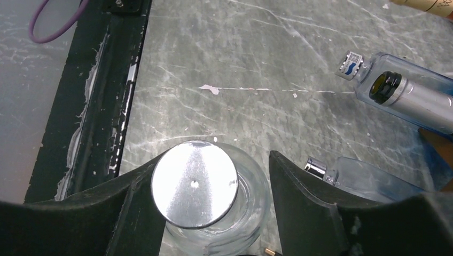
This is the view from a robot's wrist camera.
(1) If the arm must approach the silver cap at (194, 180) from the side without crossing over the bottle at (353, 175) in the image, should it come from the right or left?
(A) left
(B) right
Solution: A
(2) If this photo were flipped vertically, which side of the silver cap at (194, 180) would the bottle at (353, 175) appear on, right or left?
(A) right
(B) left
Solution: A
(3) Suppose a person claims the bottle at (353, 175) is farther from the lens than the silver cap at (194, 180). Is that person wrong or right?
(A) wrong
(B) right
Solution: B
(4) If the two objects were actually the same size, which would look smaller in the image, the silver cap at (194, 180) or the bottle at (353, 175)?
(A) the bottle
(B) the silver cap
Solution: A
